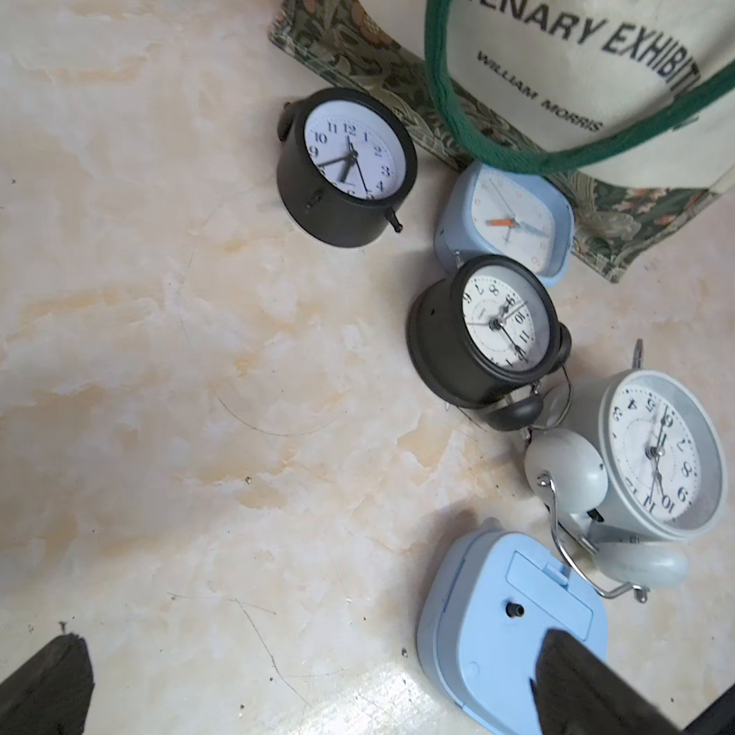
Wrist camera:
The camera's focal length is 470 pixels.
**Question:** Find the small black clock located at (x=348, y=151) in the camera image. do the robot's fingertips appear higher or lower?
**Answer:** lower

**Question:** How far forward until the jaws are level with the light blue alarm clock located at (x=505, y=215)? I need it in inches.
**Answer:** approx. 11.6in

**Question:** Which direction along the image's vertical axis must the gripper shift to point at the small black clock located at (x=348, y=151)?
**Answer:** up

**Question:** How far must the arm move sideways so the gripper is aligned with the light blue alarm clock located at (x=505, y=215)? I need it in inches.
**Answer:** 5.7in right

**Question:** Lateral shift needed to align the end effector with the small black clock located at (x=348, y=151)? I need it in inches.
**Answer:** 1.1in right

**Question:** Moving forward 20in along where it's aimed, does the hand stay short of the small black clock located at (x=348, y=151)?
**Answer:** no

